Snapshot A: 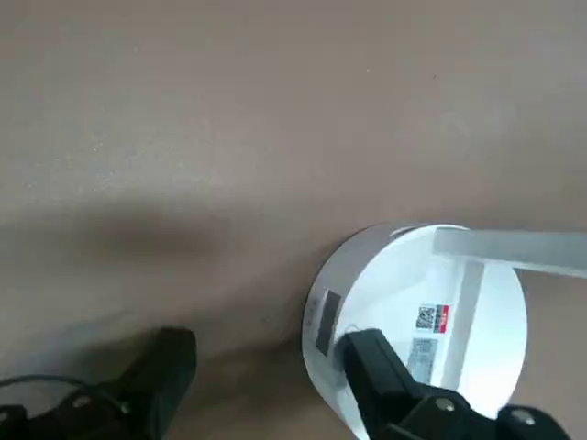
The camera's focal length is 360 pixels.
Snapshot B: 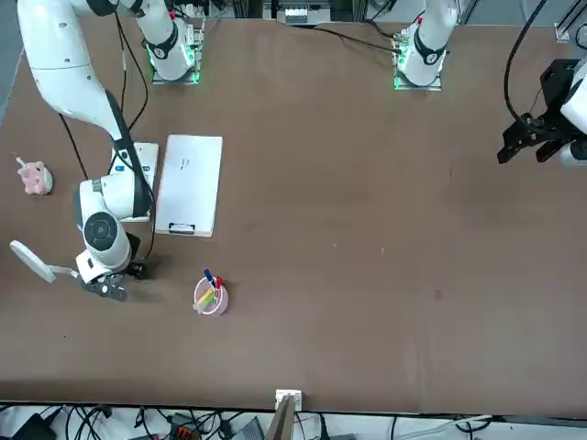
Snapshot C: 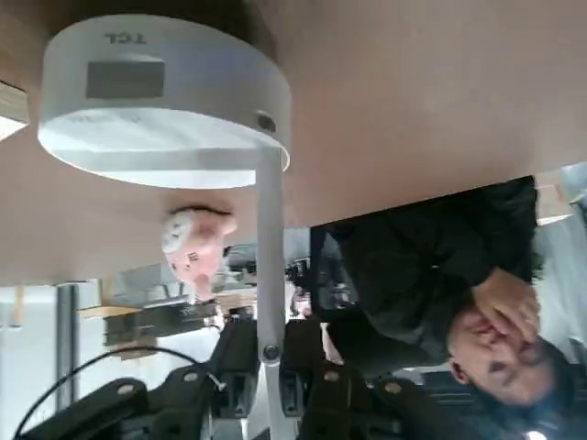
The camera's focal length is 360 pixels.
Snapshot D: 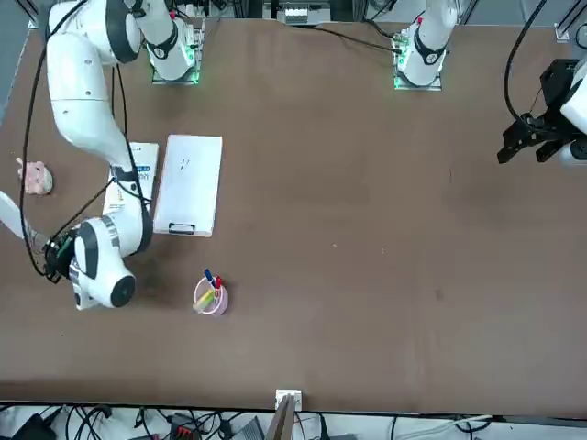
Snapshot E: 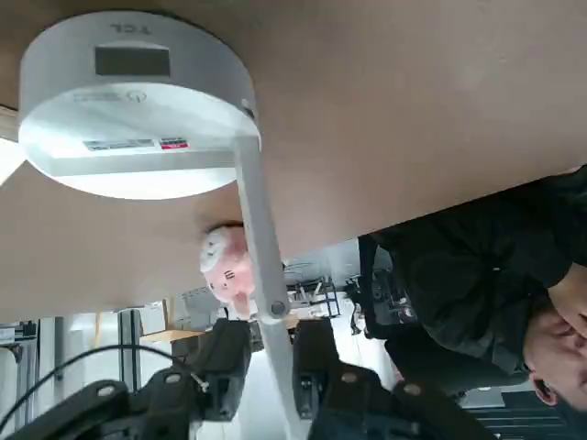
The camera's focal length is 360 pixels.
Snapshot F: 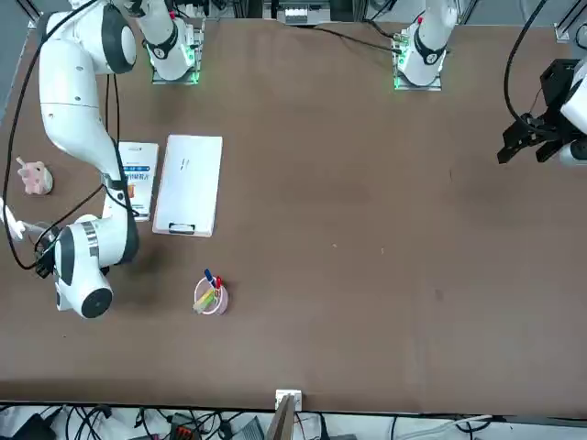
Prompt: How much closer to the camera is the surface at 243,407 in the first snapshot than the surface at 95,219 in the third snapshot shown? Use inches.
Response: 9.8 inches.

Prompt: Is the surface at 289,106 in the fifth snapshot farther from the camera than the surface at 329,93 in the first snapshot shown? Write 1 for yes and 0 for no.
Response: 1

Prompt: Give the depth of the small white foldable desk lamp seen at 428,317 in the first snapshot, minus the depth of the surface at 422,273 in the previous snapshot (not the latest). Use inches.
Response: -21.1 inches.

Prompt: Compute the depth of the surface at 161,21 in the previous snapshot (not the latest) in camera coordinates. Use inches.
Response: 5.9 inches.

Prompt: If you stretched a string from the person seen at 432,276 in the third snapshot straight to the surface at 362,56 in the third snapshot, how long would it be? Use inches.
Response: 23.9 inches.

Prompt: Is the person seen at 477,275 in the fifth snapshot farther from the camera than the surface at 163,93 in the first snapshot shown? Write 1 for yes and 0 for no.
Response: 1

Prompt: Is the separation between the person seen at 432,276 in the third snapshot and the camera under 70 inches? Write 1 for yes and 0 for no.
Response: 1

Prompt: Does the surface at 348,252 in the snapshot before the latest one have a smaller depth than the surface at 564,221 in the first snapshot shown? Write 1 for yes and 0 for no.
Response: 0

